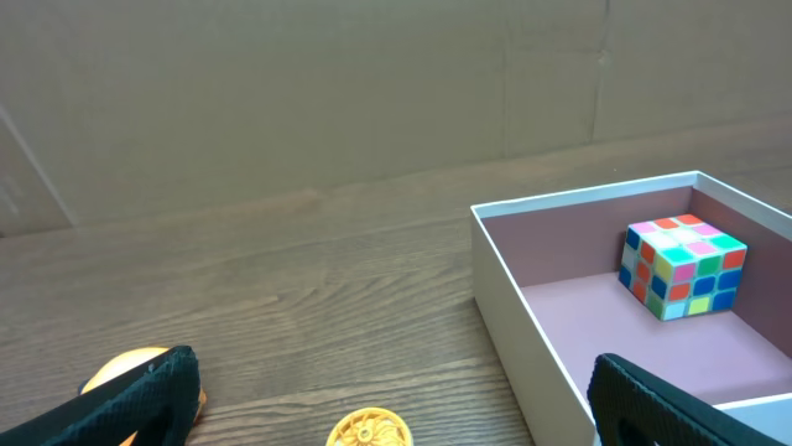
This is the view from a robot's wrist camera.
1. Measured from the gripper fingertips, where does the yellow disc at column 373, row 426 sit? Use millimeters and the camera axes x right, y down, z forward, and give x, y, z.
[-14, 87, 144]
